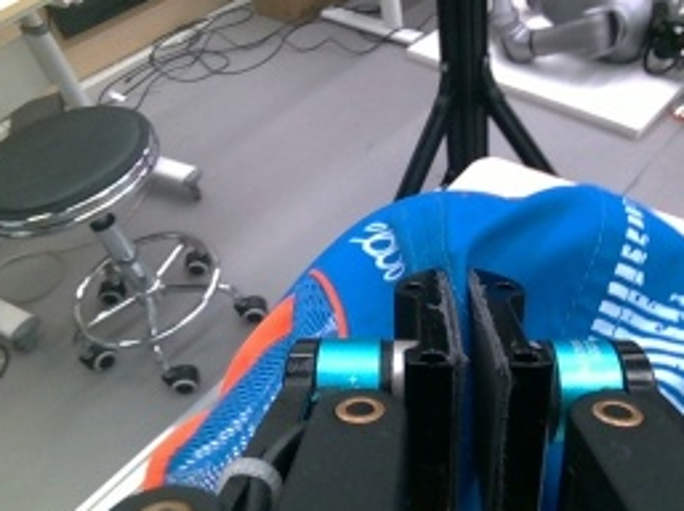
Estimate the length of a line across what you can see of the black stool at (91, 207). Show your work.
Actual size: about 48.5 cm
Opposite edges: (30, 126), (180, 326)
Apparent size = sqrt((180 - 30)^2 + (326 - 126)^2) = 250 px
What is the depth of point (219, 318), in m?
1.318
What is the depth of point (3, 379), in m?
1.280
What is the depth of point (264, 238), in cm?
148.3
